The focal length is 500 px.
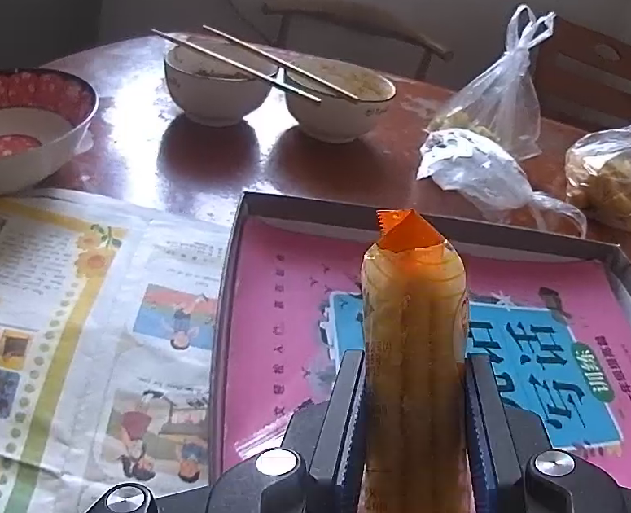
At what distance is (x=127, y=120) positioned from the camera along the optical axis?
45.2 cm

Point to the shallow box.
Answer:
(432,217)

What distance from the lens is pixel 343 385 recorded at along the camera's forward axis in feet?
0.344

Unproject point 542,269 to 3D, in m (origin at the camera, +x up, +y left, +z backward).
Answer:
(-0.011, -0.174, -0.359)

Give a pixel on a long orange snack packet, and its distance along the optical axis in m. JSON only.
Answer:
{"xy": [414, 331], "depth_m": 0.109}

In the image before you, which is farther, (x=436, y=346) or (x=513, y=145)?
(x=513, y=145)

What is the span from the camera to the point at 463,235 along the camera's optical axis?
0.352 metres

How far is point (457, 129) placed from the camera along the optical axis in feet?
1.559

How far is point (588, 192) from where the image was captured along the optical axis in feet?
1.548

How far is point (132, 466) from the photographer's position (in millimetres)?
206

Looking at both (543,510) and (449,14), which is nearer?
(543,510)

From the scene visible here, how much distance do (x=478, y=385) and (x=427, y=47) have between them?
48.17 inches

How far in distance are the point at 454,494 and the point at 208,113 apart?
1.373 ft

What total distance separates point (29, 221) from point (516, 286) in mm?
350

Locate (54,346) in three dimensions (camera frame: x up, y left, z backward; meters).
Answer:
(-0.048, 0.143, -0.243)

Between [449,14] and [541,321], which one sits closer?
[541,321]

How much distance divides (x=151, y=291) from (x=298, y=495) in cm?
23.5

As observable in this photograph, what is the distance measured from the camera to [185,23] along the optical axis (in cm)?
120.7

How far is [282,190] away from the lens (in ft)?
1.343
